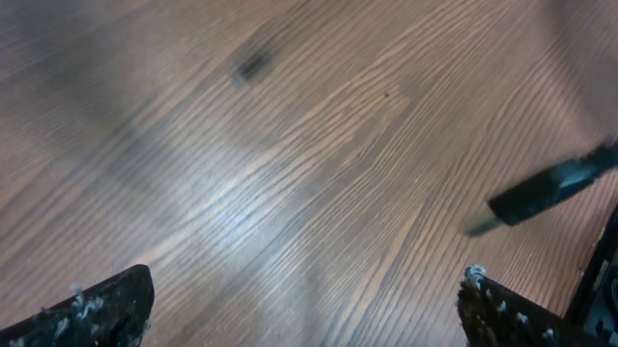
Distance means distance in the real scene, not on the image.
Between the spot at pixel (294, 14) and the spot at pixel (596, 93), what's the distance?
18.8 inches

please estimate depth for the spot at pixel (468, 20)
18.3 inches

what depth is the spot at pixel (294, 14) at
15.5 inches

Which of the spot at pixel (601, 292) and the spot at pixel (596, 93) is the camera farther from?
The spot at pixel (596, 93)

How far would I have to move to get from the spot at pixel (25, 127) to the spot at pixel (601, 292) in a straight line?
24.2 inches

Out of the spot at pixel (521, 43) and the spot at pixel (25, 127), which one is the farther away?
The spot at pixel (521, 43)

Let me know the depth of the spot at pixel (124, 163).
11.7 inches

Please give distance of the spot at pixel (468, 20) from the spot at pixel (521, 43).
3.7 inches

